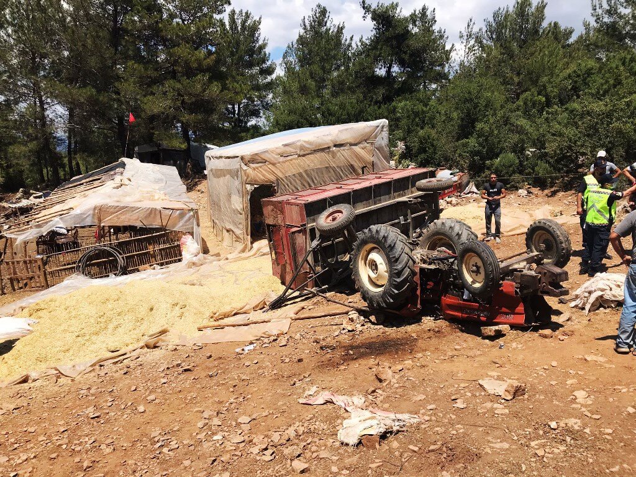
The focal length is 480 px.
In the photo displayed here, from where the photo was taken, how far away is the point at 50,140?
26.5 m

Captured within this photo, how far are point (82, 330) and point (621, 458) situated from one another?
744 cm

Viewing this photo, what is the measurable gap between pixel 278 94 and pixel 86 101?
467 inches

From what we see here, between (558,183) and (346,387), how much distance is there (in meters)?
12.9

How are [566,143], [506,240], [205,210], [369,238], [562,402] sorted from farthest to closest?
1. [205,210]
2. [566,143]
3. [506,240]
4. [369,238]
5. [562,402]

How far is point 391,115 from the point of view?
2597cm

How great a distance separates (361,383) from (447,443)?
56.0 inches

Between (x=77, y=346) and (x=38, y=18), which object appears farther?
(x=38, y=18)

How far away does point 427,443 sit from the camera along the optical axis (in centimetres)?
378

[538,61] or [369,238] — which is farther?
[538,61]

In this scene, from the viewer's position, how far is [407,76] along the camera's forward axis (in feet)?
93.0

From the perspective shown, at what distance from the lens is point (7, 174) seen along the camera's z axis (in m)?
29.8

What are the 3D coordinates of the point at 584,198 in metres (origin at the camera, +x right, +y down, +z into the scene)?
(4.13, -0.62, 7.48)

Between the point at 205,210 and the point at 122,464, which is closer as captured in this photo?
the point at 122,464

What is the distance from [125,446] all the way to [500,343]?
4082 millimetres

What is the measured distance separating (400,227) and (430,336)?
3945 millimetres

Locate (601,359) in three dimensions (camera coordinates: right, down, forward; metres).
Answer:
(2.73, 1.17, 4.65)

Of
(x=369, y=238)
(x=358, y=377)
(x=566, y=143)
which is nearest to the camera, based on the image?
(x=358, y=377)

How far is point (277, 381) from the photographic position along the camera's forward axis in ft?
18.1

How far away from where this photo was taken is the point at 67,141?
29.3 meters

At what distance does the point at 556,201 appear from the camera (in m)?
14.2

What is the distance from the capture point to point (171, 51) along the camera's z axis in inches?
961

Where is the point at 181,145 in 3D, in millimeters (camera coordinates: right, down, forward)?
(-7508, -5148, 26625)
